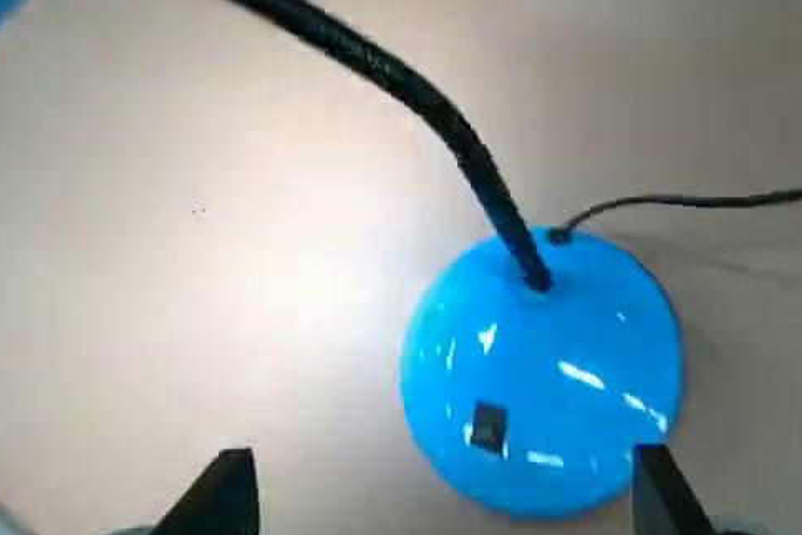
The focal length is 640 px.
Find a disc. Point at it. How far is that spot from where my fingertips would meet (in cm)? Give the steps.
Where the fingertips would meet: at (450, 451), depth: about 15.6 cm
Disc: at (534, 390), depth: about 29.2 cm
Ahead = object depth - fingertip depth = 29.2 - 15.6 = 13.6 cm
Right of the fingertips: about 3.1 cm
Down from the fingertips: about 2.0 cm
Straight-line distance = sqrt(ahead^2 + right^2 + down^2) = sqrt(13.6^2 + 3.1^2 + 2.0^2) = 14.1 cm
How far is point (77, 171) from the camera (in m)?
0.490
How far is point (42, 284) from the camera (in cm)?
45.2
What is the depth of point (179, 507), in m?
0.114
